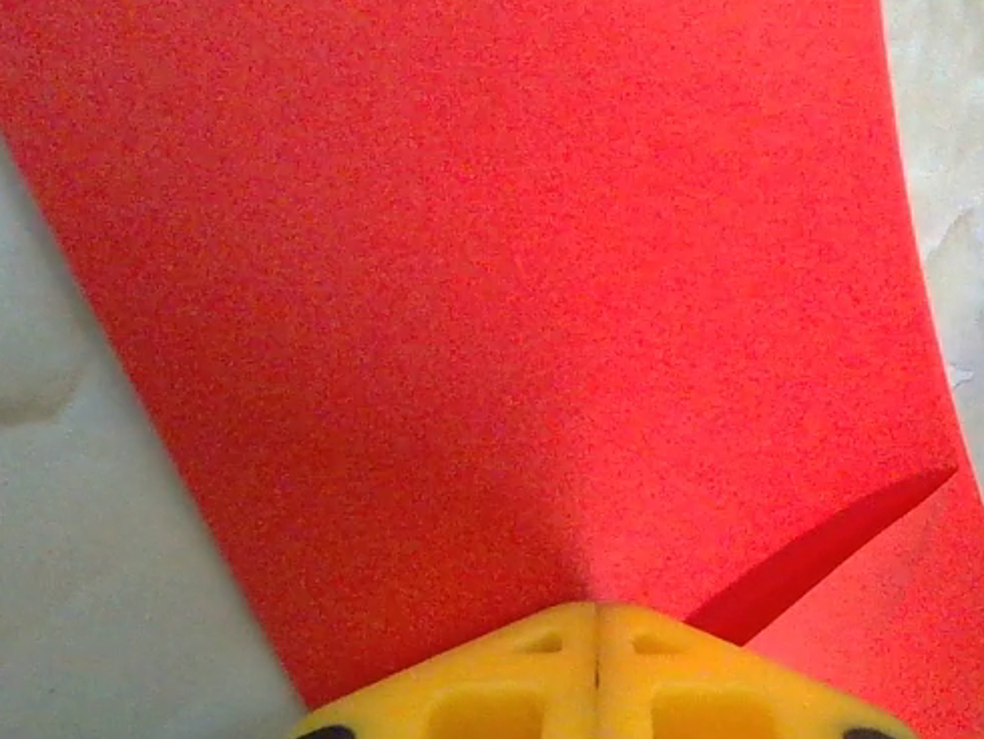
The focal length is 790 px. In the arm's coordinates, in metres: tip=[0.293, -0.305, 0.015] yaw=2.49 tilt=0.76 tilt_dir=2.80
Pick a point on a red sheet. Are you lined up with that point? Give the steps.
Red sheet: at (470, 197)
Going straight down, the gripper lands at: (587, 638)
Error right in the picture ≈ -0.016 m
Error up in the picture ≈ 0.052 m
Picture right, in the arm's axes = (cos(yaw), sin(yaw)) = (cos(2.49), sin(2.49)) = (-0.795, 0.606)
Picture up, in the arm's axes = (-sin(yaw), cos(yaw)) = (-0.606, -0.795)
Move = error right × picture right + error up × picture up = -0.016 × (-0.795, 0.606) + 0.052 × (-0.606, -0.795) = (-0.019, -0.051) m
Goal = tip + move = (0.293, -0.305) + (-0.019, -0.051) = (0.274, -0.356) m
Length of the move = √((-0.019)² + (-0.051)²) = 0.054 m
Lined up (within 0.02 m)? 0.054 ≥ 0.02, so no
